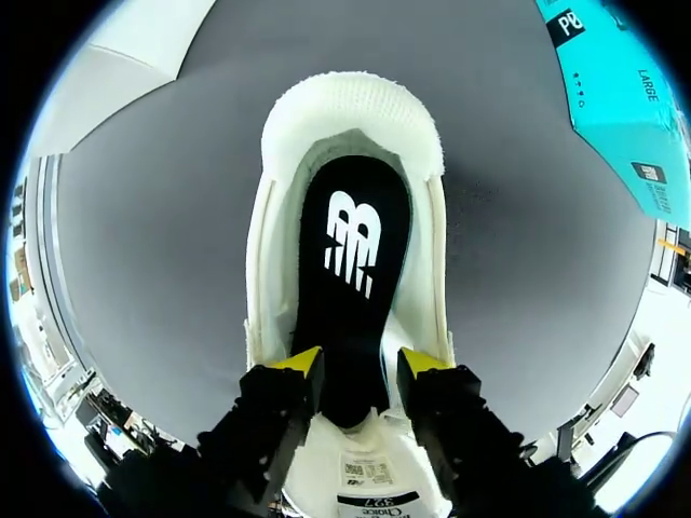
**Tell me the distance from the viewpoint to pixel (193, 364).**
19.7 cm or so.

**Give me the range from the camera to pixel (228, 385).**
Somewhere near 20.8 cm.

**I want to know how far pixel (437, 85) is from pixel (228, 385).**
36.3 cm or so.

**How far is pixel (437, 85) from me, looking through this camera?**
It's about 12.6 cm away.

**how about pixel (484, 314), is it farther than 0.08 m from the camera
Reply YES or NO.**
YES

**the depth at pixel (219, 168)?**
13.8 cm from the camera.

